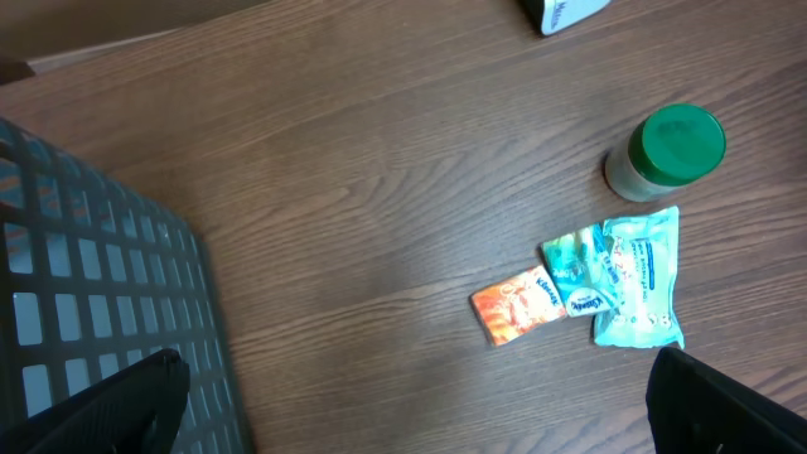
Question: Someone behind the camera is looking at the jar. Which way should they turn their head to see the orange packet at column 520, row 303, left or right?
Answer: left

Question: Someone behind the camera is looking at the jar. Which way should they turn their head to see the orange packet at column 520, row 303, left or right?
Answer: left

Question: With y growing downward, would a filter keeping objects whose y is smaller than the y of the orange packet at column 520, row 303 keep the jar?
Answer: yes

